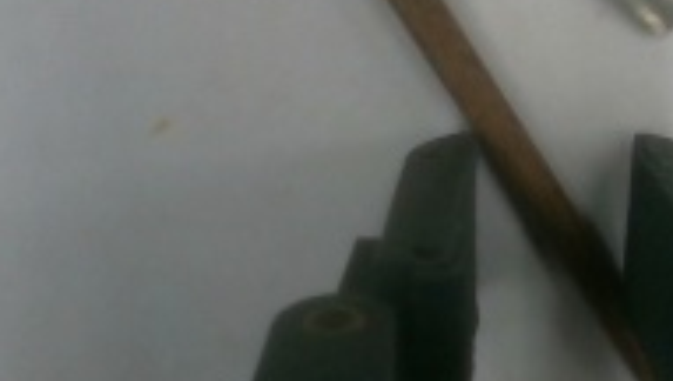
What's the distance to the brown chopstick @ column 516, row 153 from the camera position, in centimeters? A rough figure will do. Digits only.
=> 11
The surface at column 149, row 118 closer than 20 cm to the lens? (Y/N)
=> Y
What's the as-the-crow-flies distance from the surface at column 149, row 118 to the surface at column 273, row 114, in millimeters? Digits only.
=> 17
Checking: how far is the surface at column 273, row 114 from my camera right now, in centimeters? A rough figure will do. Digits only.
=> 11
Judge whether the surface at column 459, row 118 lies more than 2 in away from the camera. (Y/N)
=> Y
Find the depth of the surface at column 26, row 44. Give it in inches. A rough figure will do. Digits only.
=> 4
